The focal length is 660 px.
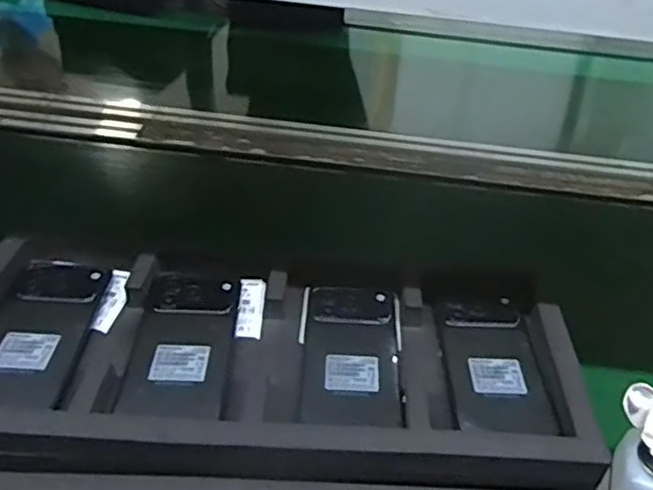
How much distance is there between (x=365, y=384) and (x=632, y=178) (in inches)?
24.29

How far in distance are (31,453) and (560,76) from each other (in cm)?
241.6

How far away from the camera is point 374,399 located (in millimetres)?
480

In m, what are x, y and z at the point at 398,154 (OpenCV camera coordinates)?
(0.105, -0.129, 0.941)

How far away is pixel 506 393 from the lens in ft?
1.596

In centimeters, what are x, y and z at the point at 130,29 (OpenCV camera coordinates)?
(-40.9, -45.1, 141.5)

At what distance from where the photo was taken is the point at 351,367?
50.4cm

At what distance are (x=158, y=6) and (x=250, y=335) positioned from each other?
0.962 meters

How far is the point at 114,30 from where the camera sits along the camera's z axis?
141.4 cm

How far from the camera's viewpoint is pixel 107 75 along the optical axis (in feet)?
4.825

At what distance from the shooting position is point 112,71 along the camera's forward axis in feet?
4.817

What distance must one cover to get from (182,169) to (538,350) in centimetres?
57.8

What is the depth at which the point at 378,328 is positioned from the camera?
0.543 m

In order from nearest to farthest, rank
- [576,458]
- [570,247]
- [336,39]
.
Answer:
[576,458] < [570,247] < [336,39]

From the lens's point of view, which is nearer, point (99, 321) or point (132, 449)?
point (132, 449)

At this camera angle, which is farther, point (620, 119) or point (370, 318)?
point (620, 119)

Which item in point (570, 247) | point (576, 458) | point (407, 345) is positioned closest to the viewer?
point (576, 458)

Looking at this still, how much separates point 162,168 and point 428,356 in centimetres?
54.0

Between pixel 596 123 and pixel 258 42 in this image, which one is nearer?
pixel 258 42

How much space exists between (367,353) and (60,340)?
23.7 centimetres

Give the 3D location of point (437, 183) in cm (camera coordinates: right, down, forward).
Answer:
(15.0, -8.2, 87.7)

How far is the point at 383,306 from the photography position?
22.14 inches

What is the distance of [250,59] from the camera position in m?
1.336
